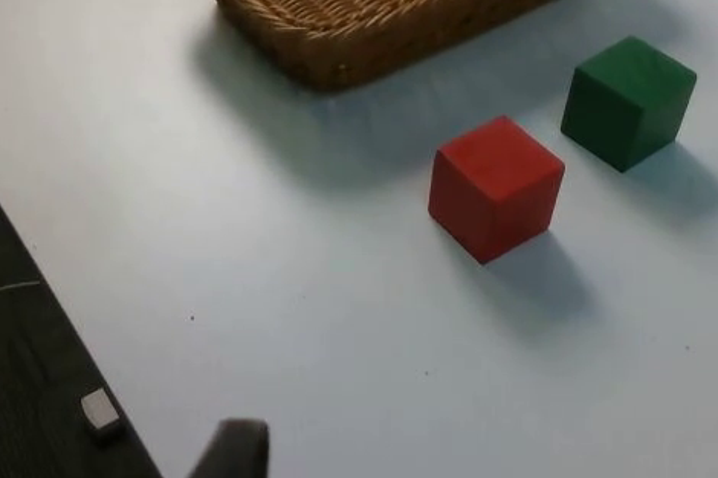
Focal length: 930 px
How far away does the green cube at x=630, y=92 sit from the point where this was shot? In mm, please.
It's roughly 532 mm from the lens.
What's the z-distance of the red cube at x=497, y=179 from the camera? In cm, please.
Looks like 48.6 cm.
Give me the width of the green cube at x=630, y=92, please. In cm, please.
It measures about 7.5 cm.
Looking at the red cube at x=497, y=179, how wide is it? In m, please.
Just about 0.073 m.
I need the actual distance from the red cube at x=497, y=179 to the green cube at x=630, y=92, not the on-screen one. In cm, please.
About 11.0 cm, straight-line.
